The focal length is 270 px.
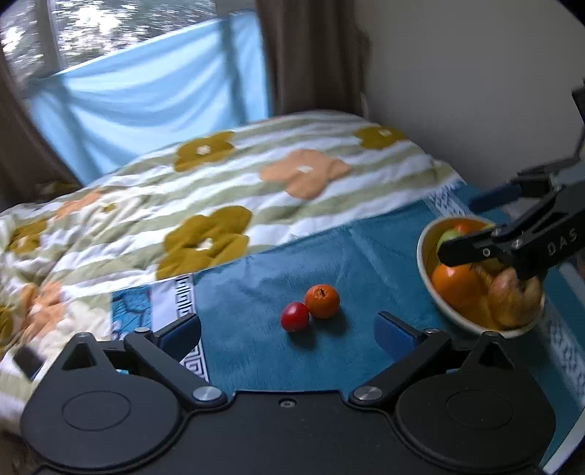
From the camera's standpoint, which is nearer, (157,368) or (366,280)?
(157,368)

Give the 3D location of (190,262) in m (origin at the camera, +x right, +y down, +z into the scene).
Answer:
(-0.246, 0.022, 0.654)

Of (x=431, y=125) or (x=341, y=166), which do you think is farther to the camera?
(x=431, y=125)

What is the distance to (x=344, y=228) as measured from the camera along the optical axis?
1.306 feet

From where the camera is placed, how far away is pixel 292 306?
293 millimetres

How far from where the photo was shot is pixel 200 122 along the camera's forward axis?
4.422 ft

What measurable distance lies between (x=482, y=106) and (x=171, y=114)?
1470 mm

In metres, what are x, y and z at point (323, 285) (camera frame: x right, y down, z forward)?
(0.039, 0.036, 0.300)

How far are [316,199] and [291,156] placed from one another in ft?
0.853

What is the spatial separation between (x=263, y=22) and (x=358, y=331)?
56.56 inches

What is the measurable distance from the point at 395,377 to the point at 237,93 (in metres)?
1.596

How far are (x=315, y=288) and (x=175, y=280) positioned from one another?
0.647 feet

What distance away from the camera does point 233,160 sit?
96.6 centimetres

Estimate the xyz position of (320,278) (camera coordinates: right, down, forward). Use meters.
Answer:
(0.040, 0.031, 0.342)

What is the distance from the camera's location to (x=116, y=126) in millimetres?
1151

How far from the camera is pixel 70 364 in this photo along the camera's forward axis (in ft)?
0.217

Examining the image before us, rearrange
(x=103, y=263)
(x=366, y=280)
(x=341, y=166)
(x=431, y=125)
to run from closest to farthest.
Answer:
(x=366, y=280) → (x=103, y=263) → (x=341, y=166) → (x=431, y=125)

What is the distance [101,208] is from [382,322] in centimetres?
104.7

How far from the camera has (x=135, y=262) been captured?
0.684 meters

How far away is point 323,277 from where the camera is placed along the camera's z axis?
1.123ft

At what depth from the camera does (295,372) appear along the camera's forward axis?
262 mm

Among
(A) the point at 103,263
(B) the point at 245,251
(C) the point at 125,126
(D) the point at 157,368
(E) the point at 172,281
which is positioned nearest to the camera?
(D) the point at 157,368

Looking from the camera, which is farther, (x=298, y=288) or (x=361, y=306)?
(x=298, y=288)
